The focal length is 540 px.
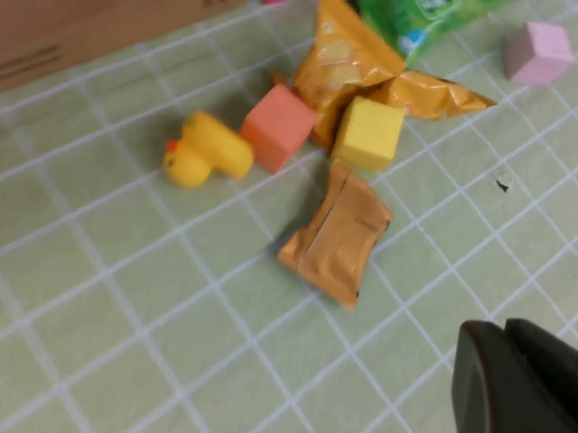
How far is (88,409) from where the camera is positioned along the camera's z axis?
0.299 metres

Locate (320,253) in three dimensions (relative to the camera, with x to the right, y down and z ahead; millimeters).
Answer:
(22, 19, 350)

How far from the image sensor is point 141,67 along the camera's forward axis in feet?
1.301

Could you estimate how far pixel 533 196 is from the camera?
1.433 ft

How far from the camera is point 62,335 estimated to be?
0.311 meters

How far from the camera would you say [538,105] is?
48.0 cm

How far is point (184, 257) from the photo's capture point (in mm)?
346

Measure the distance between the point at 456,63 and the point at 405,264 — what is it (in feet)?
0.667

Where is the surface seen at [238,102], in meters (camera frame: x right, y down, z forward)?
(-0.035, -0.090, 0.405)

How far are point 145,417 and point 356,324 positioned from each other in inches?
5.52

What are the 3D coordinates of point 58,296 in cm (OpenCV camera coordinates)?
(-13.2, 4.2, 31.9)

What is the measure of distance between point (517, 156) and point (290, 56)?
202 millimetres

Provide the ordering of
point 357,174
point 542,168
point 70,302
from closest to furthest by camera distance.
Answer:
point 70,302
point 357,174
point 542,168

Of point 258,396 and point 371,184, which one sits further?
point 371,184

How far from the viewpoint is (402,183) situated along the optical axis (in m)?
0.411

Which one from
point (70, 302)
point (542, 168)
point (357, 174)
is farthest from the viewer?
point (542, 168)

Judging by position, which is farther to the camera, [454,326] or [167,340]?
[454,326]

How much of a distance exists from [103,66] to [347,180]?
19.1 centimetres

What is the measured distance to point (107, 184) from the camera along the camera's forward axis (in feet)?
1.161

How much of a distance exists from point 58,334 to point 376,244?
0.691ft

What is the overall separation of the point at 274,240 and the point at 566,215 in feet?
0.796

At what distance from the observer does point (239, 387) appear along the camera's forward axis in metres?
0.322
